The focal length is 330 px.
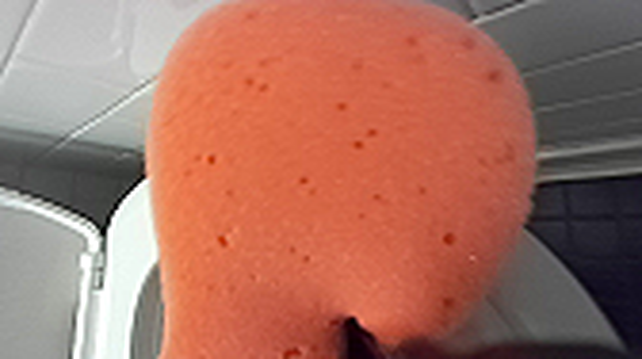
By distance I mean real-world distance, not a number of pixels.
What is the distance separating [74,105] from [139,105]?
0.095 metres

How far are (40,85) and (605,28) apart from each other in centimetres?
57.0

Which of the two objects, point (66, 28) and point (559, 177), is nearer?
point (66, 28)

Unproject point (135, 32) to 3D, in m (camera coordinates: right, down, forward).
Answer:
(-0.154, -0.132, 0.291)

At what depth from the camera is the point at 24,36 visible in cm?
30.1

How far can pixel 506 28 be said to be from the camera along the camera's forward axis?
27.3cm

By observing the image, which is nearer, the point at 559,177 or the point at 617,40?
the point at 617,40

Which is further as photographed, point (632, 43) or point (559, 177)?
point (559, 177)

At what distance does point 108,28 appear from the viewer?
0.938 feet

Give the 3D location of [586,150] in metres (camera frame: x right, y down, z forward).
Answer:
(0.364, -0.042, 0.439)

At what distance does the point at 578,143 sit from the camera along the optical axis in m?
0.444

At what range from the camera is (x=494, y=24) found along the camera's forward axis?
27.0 cm

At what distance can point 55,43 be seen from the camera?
0.309m

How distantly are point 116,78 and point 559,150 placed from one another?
0.571m

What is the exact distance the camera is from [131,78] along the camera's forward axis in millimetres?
367

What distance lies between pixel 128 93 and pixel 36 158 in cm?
32.7

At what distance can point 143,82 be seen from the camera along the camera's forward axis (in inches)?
14.68
